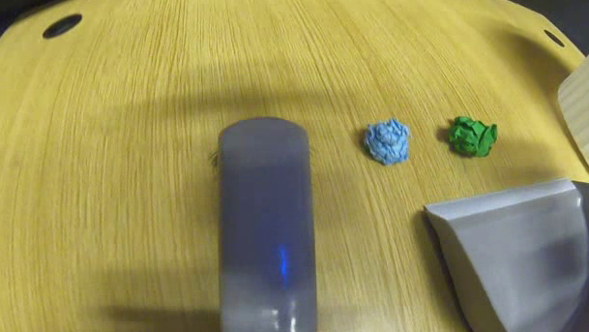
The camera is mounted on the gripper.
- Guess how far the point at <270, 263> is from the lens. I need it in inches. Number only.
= 3.7
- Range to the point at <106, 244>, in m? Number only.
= 0.146
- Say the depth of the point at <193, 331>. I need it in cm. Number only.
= 12.9
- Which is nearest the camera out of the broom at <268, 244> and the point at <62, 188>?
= broom at <268, 244>
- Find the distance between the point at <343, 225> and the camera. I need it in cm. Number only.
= 16.7
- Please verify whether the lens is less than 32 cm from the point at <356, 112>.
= yes
